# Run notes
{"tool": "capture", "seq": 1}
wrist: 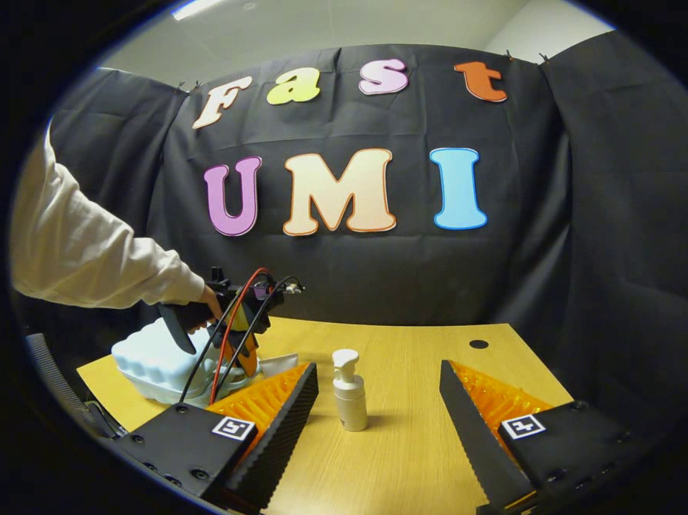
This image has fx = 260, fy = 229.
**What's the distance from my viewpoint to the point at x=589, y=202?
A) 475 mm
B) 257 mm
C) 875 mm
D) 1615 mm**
A)

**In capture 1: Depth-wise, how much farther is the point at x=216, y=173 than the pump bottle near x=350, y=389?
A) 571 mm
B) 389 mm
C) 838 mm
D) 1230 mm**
A)

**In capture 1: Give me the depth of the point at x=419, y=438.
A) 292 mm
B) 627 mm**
A)

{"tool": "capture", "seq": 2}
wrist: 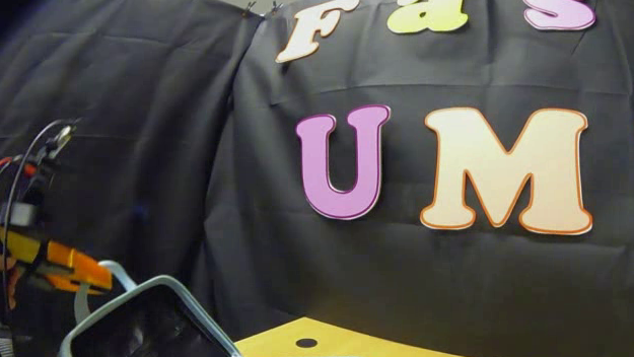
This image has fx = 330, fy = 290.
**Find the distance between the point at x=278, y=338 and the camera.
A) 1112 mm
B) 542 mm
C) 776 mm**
C)

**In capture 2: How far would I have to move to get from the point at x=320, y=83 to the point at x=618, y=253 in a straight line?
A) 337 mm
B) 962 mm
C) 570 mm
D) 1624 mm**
B)

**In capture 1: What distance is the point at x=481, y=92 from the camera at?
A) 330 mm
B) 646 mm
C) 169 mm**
B)

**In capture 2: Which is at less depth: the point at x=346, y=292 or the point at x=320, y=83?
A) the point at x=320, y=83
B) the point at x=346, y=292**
B)

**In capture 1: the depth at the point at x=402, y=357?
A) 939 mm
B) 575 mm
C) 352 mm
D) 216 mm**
B)

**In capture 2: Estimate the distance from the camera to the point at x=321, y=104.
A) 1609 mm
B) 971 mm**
B)

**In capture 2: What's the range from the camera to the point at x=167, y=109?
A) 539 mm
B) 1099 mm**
B)

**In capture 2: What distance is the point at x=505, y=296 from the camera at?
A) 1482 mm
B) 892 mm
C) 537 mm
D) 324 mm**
C)

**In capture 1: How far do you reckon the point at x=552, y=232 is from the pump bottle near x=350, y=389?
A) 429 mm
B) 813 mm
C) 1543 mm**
B)

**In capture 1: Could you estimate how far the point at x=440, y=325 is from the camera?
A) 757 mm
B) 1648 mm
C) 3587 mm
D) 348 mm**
A)

